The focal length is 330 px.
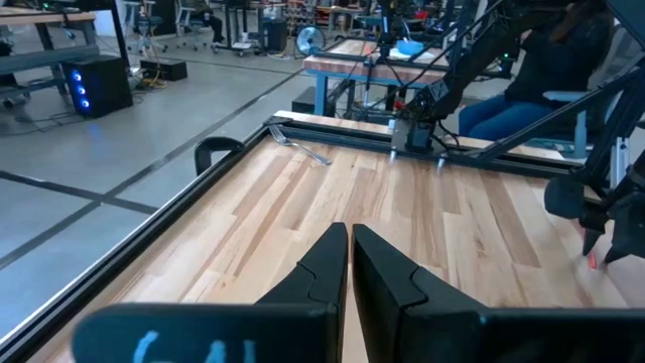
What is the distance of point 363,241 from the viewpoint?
9.1 cm

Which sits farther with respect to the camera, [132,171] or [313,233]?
[132,171]

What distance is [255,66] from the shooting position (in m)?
5.214

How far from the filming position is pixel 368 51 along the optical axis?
78.04 inches

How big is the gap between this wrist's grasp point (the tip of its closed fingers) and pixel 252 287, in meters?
0.340

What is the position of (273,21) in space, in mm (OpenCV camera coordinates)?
(-857, -2732, 5459)

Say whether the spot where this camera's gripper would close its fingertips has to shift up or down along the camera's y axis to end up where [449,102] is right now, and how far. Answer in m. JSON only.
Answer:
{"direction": "up", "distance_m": 0.185}

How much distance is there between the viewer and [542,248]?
20.07 inches

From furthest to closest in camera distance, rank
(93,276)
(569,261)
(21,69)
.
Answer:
(21,69)
(569,261)
(93,276)

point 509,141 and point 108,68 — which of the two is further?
point 108,68

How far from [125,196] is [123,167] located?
1.403 feet

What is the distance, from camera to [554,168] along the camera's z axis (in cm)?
73.1

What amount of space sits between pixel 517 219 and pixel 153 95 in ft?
13.817

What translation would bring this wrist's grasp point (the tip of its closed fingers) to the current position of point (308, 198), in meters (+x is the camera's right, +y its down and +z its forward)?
(-0.039, 0.006, 0.489)

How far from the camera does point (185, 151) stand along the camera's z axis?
269.4 centimetres

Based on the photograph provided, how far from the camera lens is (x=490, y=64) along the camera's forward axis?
571 mm

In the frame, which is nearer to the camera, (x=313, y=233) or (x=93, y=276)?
(x=93, y=276)

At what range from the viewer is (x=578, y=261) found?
489 mm

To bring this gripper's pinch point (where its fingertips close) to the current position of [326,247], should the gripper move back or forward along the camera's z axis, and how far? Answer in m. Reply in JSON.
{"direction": "back", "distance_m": 0.025}

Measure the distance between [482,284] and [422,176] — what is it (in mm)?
296

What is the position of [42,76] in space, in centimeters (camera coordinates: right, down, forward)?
(-305.2, -117.2, 349.8)

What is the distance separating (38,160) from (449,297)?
3224mm

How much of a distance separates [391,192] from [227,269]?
0.340 meters

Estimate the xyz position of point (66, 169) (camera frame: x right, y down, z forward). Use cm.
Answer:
(-187.5, -10.5, 234.1)

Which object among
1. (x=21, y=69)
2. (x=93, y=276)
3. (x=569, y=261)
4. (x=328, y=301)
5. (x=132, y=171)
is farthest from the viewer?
(x=21, y=69)

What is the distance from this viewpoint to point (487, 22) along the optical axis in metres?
0.557

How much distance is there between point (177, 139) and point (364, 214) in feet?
8.986
